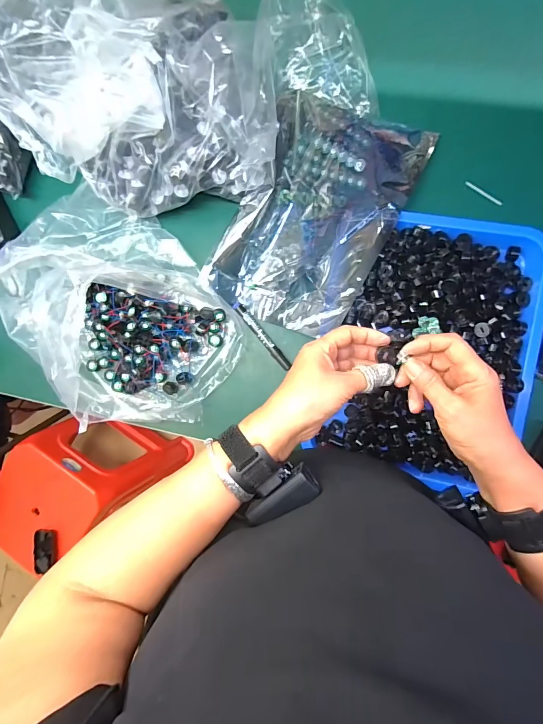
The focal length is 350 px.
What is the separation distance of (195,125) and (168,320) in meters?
0.27

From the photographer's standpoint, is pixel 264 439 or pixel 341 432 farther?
pixel 341 432

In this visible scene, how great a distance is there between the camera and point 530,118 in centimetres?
63.2

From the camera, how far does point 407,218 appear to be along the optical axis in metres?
0.51

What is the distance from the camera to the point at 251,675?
0.16 m

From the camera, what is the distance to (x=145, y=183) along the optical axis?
1.637 ft

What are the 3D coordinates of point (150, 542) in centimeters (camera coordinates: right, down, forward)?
(-9.2, 13.6, 26.5)

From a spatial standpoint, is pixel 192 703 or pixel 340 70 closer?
pixel 192 703

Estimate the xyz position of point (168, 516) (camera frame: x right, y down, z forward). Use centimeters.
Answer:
(-8.2, 12.2, 27.6)

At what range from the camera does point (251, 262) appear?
55.4 cm

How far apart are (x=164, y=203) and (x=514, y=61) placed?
0.63 m

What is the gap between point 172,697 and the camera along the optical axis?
0.16 meters

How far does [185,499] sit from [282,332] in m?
0.33

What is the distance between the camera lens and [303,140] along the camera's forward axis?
1.664 feet

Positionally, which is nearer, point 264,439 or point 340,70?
point 264,439

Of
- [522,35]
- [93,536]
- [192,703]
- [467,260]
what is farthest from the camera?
[522,35]

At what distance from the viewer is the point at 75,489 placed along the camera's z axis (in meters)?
0.90

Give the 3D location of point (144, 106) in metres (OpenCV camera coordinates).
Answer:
(-0.152, -0.306, 0.420)

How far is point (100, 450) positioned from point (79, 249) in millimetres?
1052

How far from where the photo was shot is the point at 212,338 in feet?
1.86

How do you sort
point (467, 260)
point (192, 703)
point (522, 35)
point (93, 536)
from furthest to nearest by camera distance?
point (522, 35) > point (467, 260) > point (93, 536) > point (192, 703)

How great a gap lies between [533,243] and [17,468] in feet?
4.00

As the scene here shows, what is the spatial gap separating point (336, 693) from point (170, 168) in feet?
1.82
